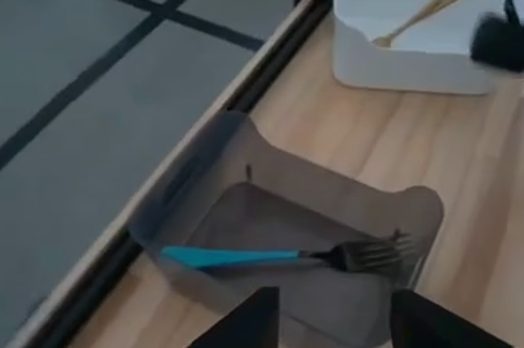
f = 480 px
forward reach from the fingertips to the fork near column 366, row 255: 10.9in
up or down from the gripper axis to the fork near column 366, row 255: down
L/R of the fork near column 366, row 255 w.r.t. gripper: right
